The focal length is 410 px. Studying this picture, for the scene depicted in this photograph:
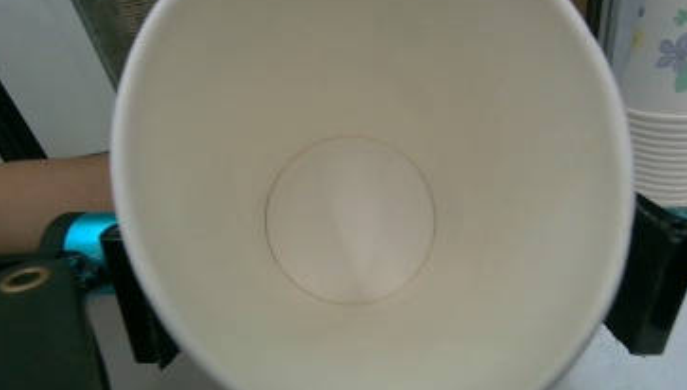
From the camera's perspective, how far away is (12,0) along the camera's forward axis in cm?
164.3

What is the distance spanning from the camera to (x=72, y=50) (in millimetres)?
1805

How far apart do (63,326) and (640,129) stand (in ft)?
1.077

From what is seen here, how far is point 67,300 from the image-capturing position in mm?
55

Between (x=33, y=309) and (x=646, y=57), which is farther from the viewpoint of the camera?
(x=646, y=57)

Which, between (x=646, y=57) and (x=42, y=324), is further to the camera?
(x=646, y=57)

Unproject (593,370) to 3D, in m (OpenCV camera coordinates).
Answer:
(0.138, 0.097, 0.223)

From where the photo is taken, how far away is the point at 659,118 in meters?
0.262

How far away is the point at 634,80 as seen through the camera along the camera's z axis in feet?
0.888

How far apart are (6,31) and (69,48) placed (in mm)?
208

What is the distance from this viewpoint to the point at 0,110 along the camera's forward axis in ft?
2.745

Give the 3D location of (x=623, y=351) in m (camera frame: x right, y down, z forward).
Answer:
(0.159, 0.089, 0.228)

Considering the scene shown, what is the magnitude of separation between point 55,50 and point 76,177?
1.836 metres

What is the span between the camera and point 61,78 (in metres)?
1.822

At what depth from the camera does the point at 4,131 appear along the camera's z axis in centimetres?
85.6

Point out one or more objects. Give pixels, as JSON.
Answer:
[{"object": "empty cup", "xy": [366, 207]}]

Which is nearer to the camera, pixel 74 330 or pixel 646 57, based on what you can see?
pixel 74 330

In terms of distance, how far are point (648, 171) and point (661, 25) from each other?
9.2cm
